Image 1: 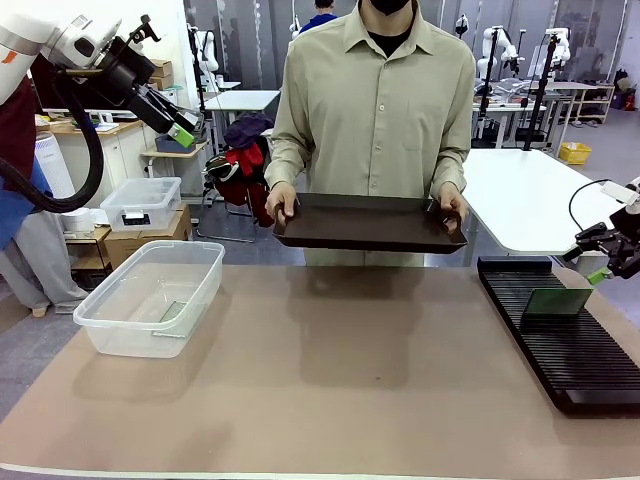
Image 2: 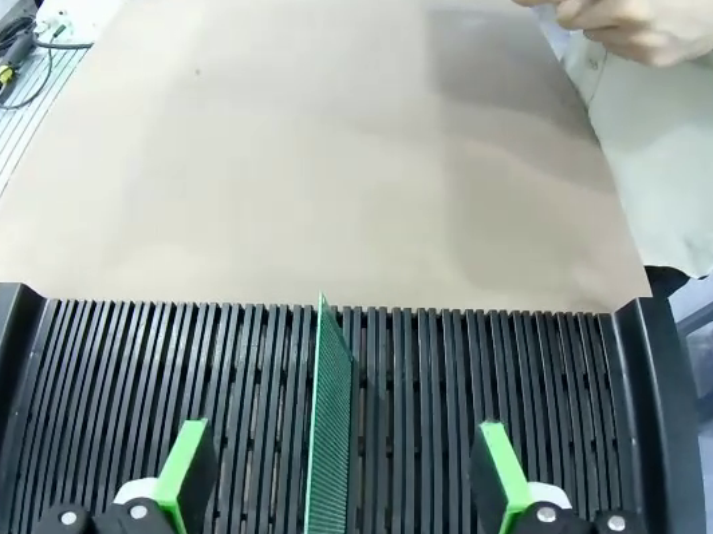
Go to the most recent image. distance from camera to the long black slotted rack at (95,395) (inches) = 11
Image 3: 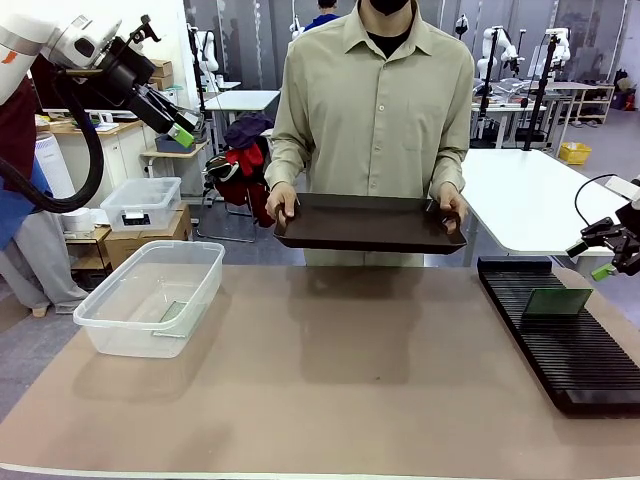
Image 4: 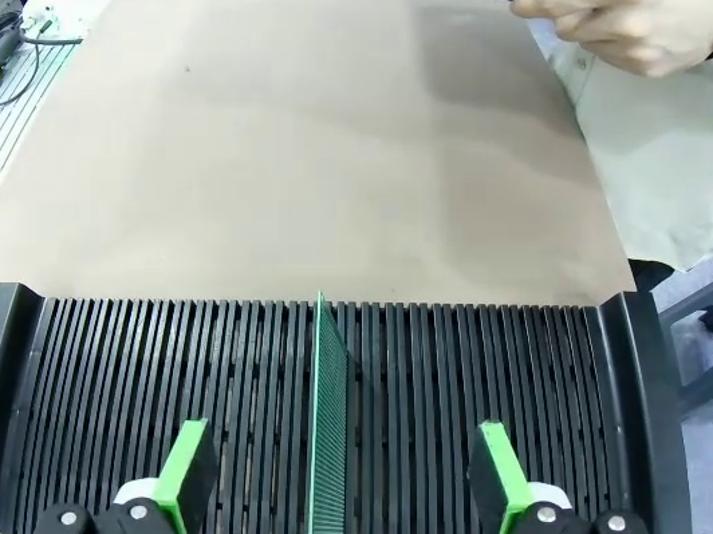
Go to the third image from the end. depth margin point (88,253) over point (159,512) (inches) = 11
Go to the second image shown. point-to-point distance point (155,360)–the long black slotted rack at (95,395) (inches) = 2
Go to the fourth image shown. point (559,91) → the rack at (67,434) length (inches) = 22
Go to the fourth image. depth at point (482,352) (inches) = 12
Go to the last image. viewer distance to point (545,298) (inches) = 14
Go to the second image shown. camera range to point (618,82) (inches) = 16
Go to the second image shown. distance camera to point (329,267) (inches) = 14
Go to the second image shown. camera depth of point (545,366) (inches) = 11
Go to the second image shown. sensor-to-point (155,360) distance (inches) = 11
